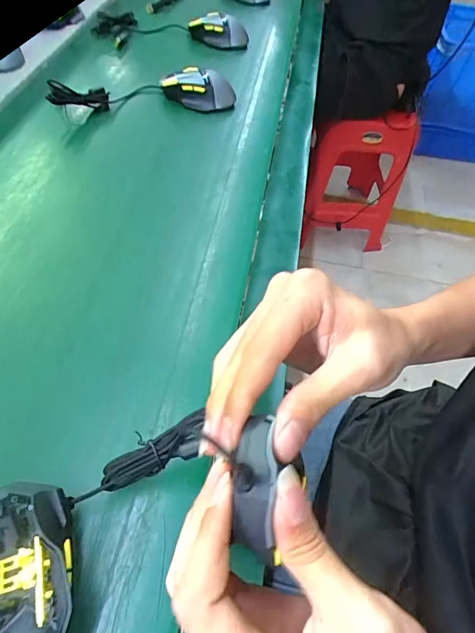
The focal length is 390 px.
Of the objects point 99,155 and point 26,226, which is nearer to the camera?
point 26,226

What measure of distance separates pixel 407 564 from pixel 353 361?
0.192 metres

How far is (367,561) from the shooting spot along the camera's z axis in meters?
0.302

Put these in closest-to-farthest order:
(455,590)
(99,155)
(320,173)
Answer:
(455,590), (99,155), (320,173)

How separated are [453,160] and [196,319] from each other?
6.278ft

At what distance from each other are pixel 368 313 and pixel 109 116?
538 millimetres

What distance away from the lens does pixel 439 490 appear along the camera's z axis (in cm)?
27.2

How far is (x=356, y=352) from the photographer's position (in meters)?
0.191

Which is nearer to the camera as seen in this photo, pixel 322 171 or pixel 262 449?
pixel 262 449

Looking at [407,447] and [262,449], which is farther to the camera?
[407,447]

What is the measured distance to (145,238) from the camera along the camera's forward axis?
0.487 m

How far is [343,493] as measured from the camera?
348 mm

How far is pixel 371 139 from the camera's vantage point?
3.881ft

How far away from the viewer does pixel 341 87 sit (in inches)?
45.39

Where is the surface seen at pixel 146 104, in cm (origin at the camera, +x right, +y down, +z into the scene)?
(-13.8, -32.2, 59.9)

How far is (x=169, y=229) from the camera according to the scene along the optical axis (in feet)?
1.606

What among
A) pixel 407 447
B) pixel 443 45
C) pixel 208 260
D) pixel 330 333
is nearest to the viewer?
pixel 330 333

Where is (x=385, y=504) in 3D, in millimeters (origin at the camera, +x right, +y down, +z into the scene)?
(120, 153, 320)

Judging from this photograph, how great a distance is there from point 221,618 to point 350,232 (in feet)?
4.940

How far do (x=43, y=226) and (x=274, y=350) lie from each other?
392 mm

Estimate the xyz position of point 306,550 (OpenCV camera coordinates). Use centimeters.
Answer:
(2.8, 9.4, 15.7)

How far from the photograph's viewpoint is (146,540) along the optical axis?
11.10 inches

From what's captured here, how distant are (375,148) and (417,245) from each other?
19.29 inches
